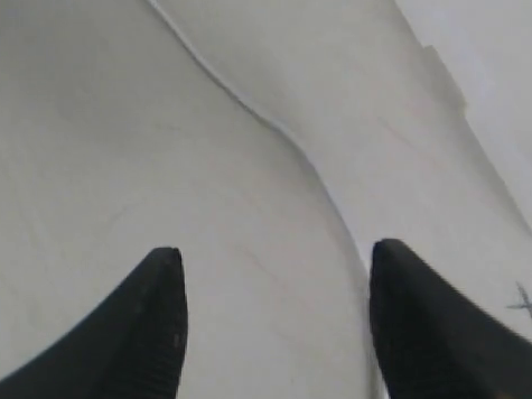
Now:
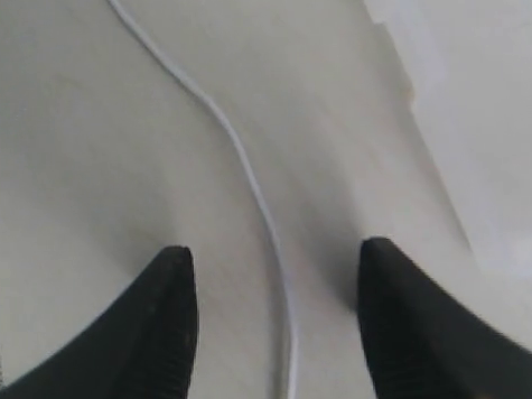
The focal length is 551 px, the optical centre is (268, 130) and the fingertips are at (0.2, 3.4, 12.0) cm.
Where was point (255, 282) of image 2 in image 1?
[343, 285]
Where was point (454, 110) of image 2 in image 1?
[504, 115]
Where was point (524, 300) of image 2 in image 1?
out of view
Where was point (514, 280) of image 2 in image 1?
out of view
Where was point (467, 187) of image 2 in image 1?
[525, 183]
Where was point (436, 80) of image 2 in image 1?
[485, 90]
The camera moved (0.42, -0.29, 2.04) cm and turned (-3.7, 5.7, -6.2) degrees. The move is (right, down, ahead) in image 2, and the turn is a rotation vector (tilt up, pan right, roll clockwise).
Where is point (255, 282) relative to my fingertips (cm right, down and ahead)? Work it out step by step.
Same point in image 1: (343, 285)
Lens distortion: small
With the camera's turn undone = (343, 285) rotated by (3.7, -5.7, 6.2) degrees = (272, 250)
Shift in y = 250 − 282 = -32 px
Pixels from centre = 250 − 130 = 120 px
Depth = (focal length × move down − pixels from centre × move ahead) / shift = (551 × (-0.29) − 120 × 2.04) / (-32) = (-159.79 − 244.8) / (-32) = -404.59 / (-32) = 12.6 cm
Right of the camera = (x − centre x) × depth / focal length = (255 − 268) × 12.6 / 551 = -0.3 cm
Down from the camera = (y − centre y) × depth / focal length = (282 − 130) × 12.6 / 551 = 3.5 cm
From the fingertips = (right, down, depth) − fingertips = (-0.3, 3.5, 12.6) − (0.2, 3.4, 12.0) = (-0.5, 0.1, 0.6) cm
If I closed now, would that point be between the fingertips? maybe
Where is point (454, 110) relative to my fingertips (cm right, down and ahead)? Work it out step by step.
Same point in image 1: (504, 115)
Lens distortion: small
With the camera's turn undone = (504, 115) rotated by (3.7, -5.7, 6.2) degrees = (444, 102)
Shift in x = 444 − 454 = -10 px
Pixels from centre = 444 − 268 = 176 px
Depth = (focal length × move right − pixels from centre × move ahead) / shift = (551 × 0.42 − 176 × 2.04) / (-10) = (231.42 − 359.04) / (-10) = -127.62 / (-10) = 12.8 cm
Right of the camera = (x − centre x) × depth / focal length = (454 − 268) × 12.8 / 551 = 4.3 cm
Down from the camera = (y − centre y) × depth / focal length = (110 − 130) × 12.8 / 551 = -0.5 cm
From the fingertips = (right, down, depth) − fingertips = (4.3, -0.5, 12.8) − (0.2, 3.4, 12.0) = (4.1, -3.9, 0.8) cm
If I closed now, would that point be between the fingertips? no
